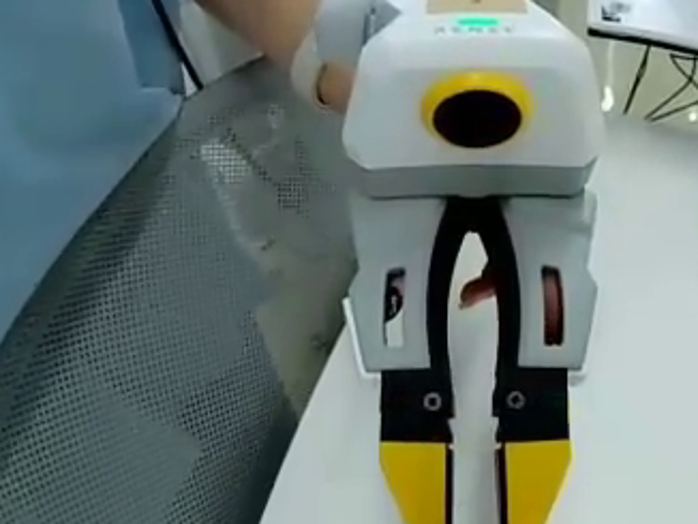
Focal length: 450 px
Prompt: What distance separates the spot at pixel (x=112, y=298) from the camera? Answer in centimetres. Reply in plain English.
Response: The depth of the spot at pixel (x=112, y=298) is 23.2 cm.

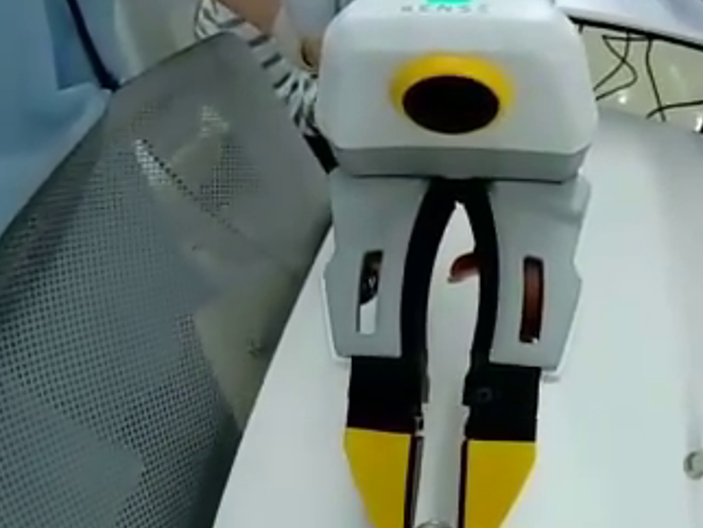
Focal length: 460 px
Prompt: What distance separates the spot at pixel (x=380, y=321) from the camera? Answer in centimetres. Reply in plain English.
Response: The depth of the spot at pixel (x=380, y=321) is 13.9 cm.

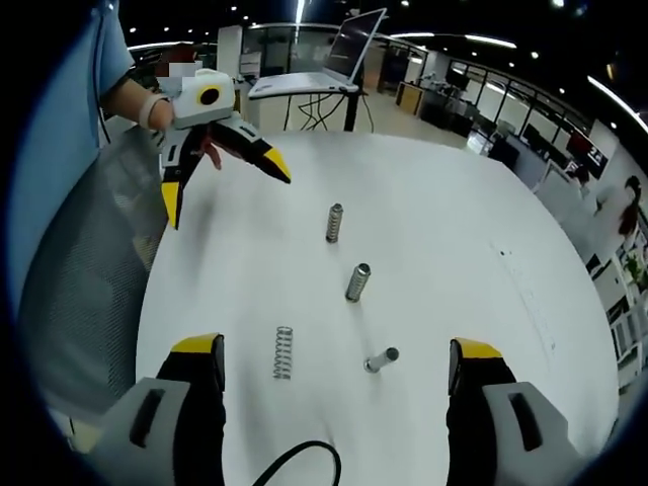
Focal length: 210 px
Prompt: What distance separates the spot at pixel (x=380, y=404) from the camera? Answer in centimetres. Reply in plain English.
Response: The depth of the spot at pixel (x=380, y=404) is 16.2 cm.

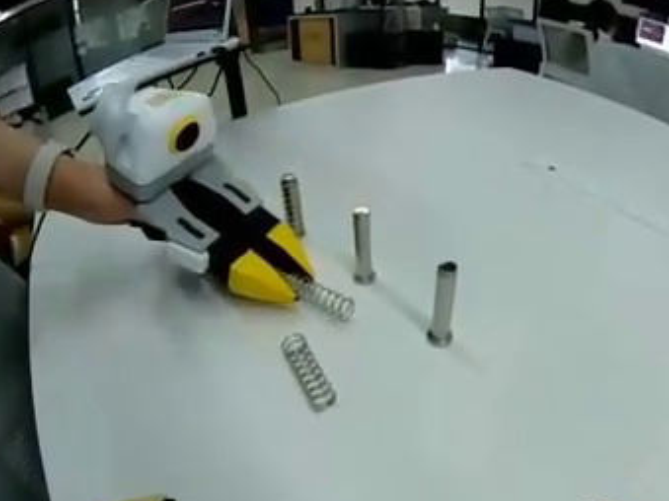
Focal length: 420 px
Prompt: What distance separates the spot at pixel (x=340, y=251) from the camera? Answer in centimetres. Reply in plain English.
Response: The depth of the spot at pixel (x=340, y=251) is 35.0 cm.

